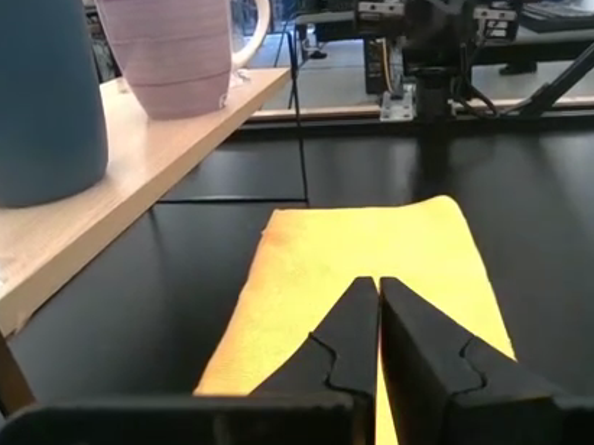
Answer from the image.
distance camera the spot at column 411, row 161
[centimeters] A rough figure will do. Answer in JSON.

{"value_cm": 59}

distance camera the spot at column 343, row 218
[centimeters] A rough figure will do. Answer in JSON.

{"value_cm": 47}

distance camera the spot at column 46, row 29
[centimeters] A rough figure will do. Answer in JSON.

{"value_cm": 19}

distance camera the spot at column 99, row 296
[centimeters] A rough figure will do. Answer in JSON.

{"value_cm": 40}

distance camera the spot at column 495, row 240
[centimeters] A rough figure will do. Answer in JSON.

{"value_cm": 40}

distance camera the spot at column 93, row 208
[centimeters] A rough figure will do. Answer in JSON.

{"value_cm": 20}

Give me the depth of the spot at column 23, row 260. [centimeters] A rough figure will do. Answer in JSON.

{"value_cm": 17}

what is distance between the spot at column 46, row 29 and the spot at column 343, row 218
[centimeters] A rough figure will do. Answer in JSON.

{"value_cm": 32}

